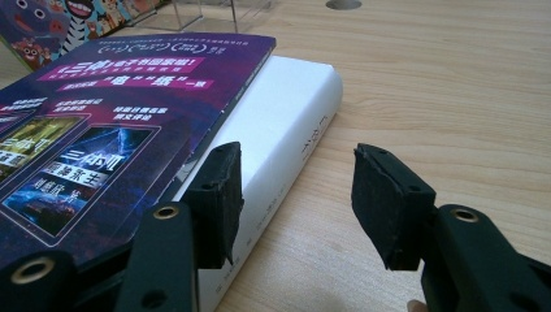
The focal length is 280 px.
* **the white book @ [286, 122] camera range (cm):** 15.7
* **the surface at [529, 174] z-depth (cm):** 16.7
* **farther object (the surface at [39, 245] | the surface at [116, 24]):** surface at [116, 24]
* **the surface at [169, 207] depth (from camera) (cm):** 7.1
